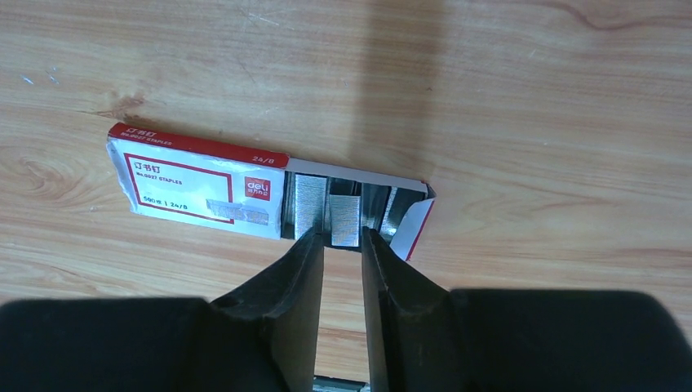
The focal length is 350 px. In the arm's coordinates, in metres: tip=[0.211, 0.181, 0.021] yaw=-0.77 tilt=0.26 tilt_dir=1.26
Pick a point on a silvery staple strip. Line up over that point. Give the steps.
Silvery staple strip: at (344, 204)
Spot straight below the gripper: (328, 236)
Error right in the image: about 0.007 m
Error up in the image: about 0.018 m
Image right, in the arm's axes = (cos(yaw), sin(yaw)) = (cos(-0.77), sin(-0.77)) = (0.718, -0.696)
Image up, in the arm's axes = (-sin(yaw), cos(yaw)) = (0.696, 0.718)
Move = error right * image right + error up * image up = 0.007 * (0.718, -0.696) + 0.018 * (0.696, 0.718) = (0.018, 0.008) m
Target = tip + move = (0.211, 0.181) + (0.018, 0.008) = (0.229, 0.189) m
Distance to move = sqrt(0.018^2 + 0.008^2) = 0.01970 m
Lined up already (within 0.02 m)? 0.01970 < 0.02, so yes
